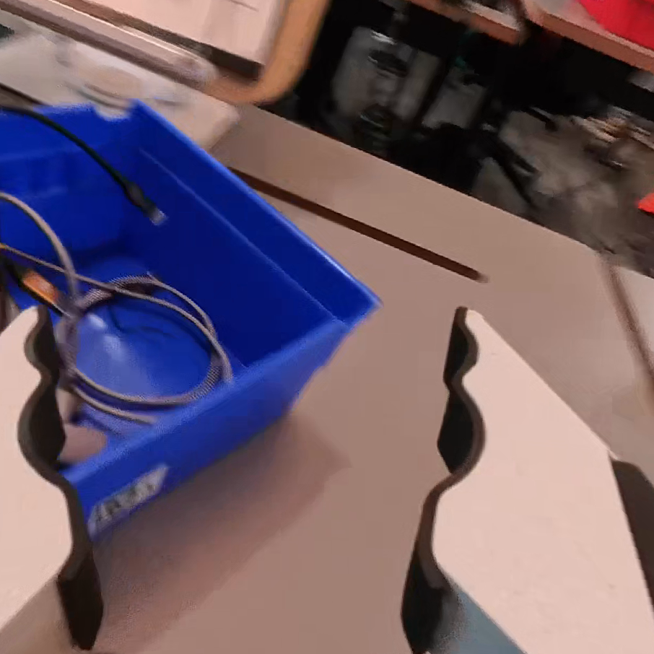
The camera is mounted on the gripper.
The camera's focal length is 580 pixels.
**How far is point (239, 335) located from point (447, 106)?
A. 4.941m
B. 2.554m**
B. 2.554m

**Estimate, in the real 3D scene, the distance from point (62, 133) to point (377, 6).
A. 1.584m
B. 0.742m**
A. 1.584m

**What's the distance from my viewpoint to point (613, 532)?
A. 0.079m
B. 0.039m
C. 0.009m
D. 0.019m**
A. 0.079m

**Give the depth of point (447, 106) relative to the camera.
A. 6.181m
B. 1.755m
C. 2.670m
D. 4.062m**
C. 2.670m

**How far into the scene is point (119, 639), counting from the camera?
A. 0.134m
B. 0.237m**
B. 0.237m

